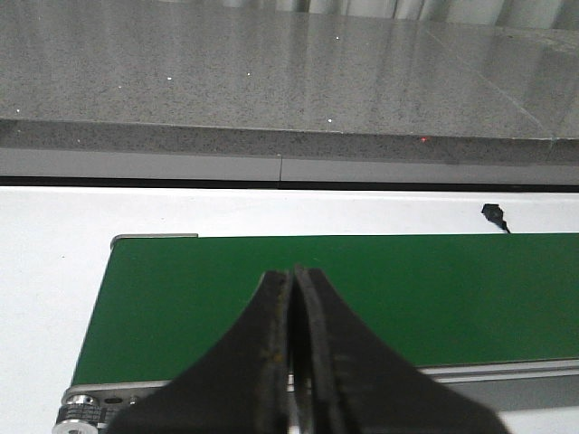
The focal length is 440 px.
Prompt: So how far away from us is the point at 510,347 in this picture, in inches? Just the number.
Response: 14.0

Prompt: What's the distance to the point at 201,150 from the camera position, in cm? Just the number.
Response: 58.2

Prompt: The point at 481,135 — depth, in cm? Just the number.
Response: 60.6

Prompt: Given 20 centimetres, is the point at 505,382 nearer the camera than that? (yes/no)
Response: no

